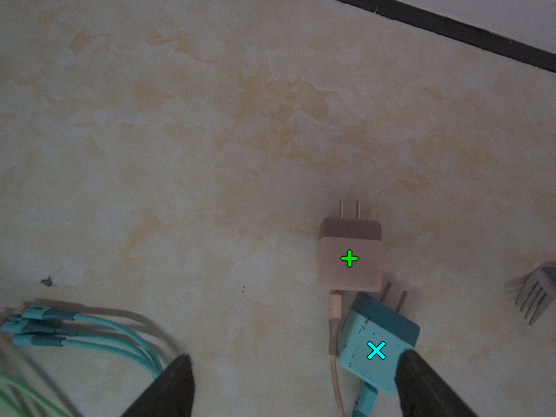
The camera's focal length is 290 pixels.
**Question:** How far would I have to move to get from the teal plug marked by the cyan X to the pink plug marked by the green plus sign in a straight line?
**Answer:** 5.6 cm.

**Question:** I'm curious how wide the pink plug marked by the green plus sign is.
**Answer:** 4.3 cm.

